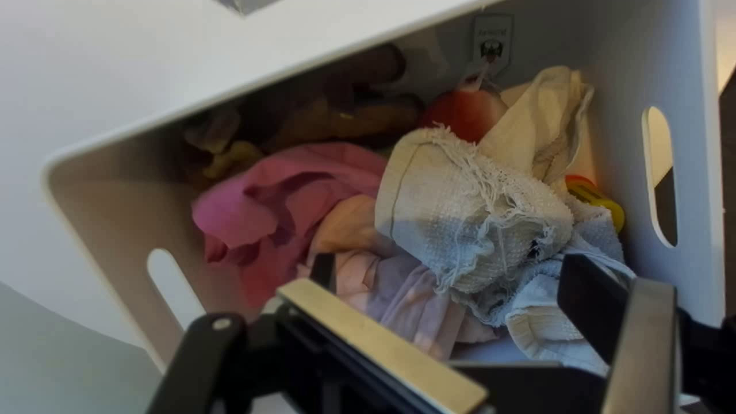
**Question:** If I'm looking through this camera, how far away is the point at (x=265, y=318)?
**Answer:** 4.6 inches.

**Question:** If I'm looking through this camera, how far away is the point at (x=272, y=172)?
**Answer:** 12.2 inches.

**Question:** If I'm looking through this camera, how far away is the point at (x=420, y=144)?
**Answer:** 11.9 inches.

**Question:** If I'm looking through this camera, how far away is the point at (x=275, y=144)?
**Answer:** 12.5 inches.

**Question:** If I'm looking through this camera, how far away is the point at (x=426, y=315)?
**Answer:** 13.2 inches.

**Question:** If I'm looking through this camera, how far away is the point at (x=602, y=254)?
**Answer:** 12.2 inches.

**Question:** Depth of the point at (x=314, y=132) from the viewer?
**Answer:** 11.8 inches.

**Question:** How far apart are the point at (x=426, y=315) and the point at (x=602, y=254) in real space, point to point?
**Answer:** 5.4 inches.

